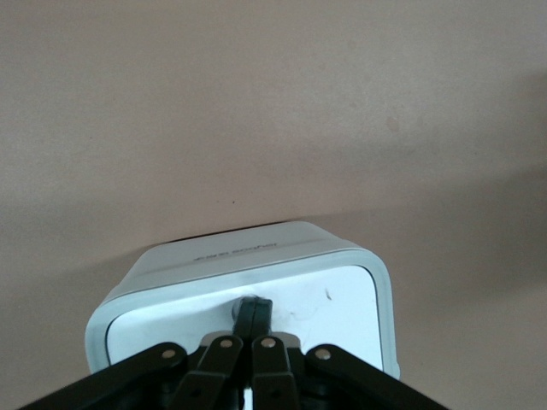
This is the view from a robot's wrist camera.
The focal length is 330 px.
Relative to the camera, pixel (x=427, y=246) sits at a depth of 30.3 cm.
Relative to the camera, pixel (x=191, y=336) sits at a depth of 15.0 cm.
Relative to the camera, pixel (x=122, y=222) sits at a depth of 24.8 cm.
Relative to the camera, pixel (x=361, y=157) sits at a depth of 27.8 cm.
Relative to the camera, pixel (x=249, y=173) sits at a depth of 26.1 cm.
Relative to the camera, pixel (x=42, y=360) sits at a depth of 25.1 cm.
